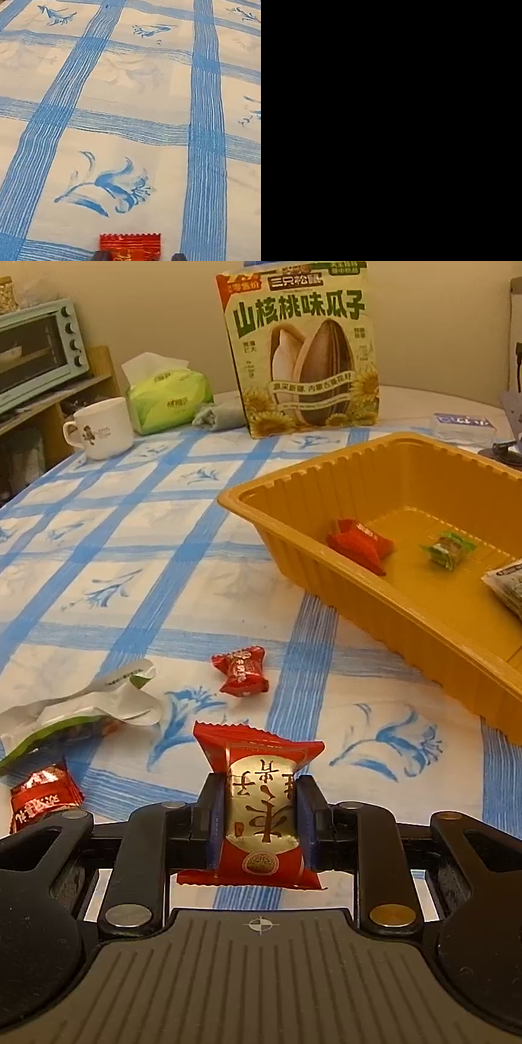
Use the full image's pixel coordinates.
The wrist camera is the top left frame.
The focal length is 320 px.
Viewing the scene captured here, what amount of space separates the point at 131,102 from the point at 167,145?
0.169 ft

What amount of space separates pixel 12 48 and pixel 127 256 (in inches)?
9.69

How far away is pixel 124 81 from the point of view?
0.282 meters

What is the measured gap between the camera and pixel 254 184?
216 mm

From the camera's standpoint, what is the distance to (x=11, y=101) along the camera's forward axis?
25.3 cm

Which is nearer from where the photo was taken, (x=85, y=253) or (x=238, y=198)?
(x=85, y=253)

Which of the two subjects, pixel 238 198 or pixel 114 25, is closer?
pixel 238 198

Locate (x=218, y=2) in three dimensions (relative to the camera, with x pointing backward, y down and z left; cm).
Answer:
(-45.4, -19.9, -13.0)

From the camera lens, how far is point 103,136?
0.764 feet

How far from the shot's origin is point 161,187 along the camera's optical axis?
20.6cm

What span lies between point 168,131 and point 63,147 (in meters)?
0.078

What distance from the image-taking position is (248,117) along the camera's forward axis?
0.267 meters

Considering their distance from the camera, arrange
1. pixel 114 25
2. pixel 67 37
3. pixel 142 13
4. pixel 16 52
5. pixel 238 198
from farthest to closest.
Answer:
pixel 142 13
pixel 114 25
pixel 67 37
pixel 16 52
pixel 238 198

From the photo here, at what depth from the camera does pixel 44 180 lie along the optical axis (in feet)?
0.664

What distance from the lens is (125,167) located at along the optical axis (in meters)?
0.215

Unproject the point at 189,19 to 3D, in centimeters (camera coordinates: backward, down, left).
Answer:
(-39.1, -14.3, -7.3)

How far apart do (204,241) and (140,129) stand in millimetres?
97

